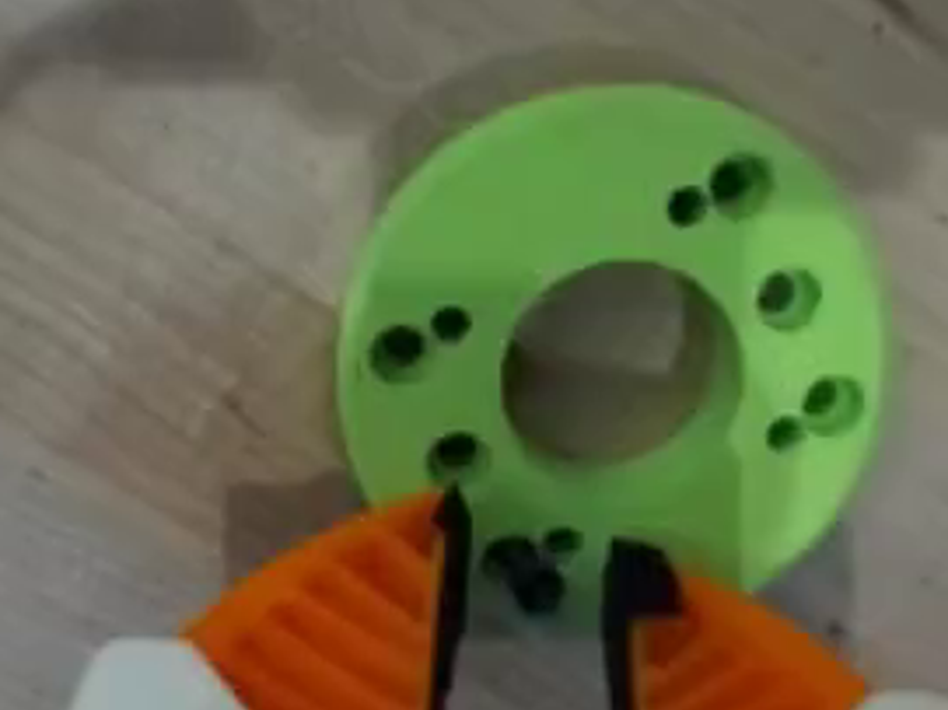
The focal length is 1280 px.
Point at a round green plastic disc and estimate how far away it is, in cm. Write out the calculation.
Location: (634, 173)
Edges: (389, 201), (855, 485)
Size in the image = √((855 − 389)² + (485 − 201)²) = 546 px
Real size ≈ 8.4 cm
Distance from the camera = focal length × real size ÷ size in the image = 1280 × 8.4 ÷ 546 = 19.7 cm
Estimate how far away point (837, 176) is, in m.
0.212
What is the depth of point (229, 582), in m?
0.222
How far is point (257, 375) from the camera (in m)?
0.212
